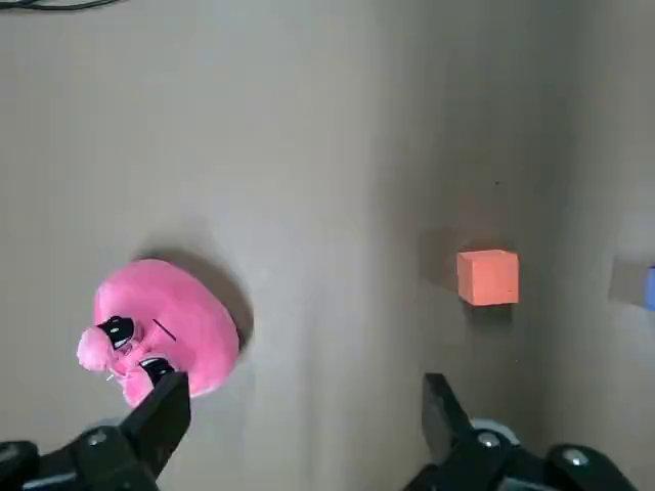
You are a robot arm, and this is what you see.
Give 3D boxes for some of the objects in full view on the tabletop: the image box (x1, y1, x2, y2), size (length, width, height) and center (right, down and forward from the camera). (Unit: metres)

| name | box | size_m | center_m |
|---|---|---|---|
| orange cube | [456, 250, 519, 306] | [0.069, 0.067, 0.062] | [0.210, 0.039, 0.534] |

